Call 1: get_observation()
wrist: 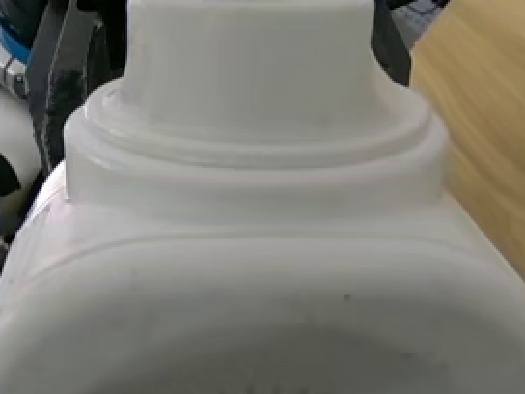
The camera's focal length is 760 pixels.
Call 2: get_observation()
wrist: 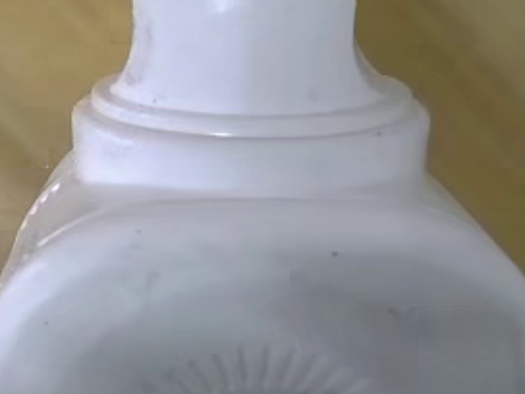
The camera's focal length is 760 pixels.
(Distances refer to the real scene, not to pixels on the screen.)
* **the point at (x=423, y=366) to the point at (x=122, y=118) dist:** 3.7 cm
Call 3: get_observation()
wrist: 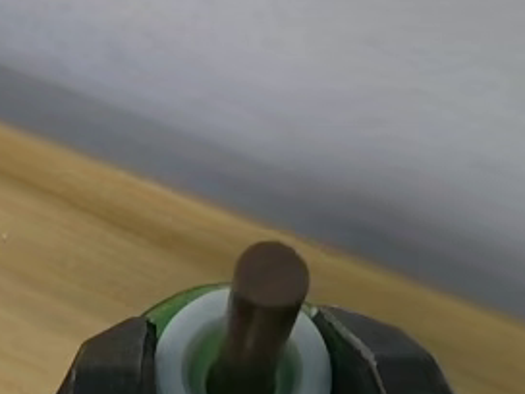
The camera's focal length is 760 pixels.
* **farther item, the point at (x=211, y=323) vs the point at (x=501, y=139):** the point at (x=501, y=139)
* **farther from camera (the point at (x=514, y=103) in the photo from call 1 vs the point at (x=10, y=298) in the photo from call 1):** the point at (x=514, y=103) in the photo from call 1
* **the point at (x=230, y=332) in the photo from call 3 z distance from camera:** 7.9 cm
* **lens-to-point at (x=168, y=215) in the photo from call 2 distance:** 6.6 cm
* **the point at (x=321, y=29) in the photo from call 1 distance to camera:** 6.5 cm
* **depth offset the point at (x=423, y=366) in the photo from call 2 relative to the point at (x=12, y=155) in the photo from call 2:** -4.3 cm
